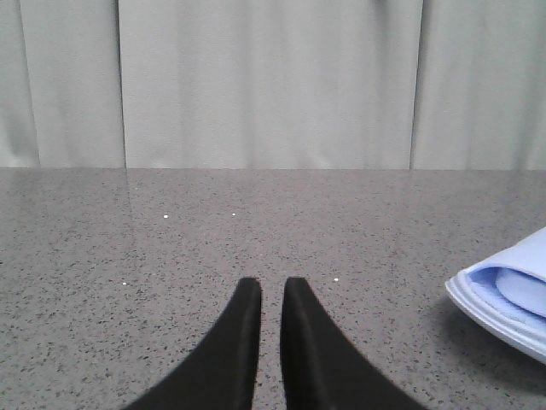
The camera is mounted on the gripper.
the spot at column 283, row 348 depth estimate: 10.3 cm.
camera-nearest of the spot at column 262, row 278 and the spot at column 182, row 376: The spot at column 182, row 376.
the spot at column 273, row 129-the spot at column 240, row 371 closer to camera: The spot at column 240, row 371.
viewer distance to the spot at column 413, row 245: 40.4 cm.
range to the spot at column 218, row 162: 64.2 cm.
